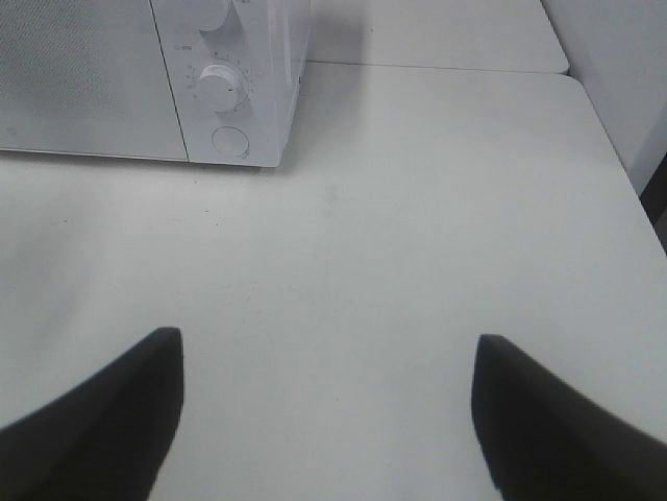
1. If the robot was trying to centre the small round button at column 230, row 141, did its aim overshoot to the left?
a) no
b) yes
a)
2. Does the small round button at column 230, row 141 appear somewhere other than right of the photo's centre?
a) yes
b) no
a)
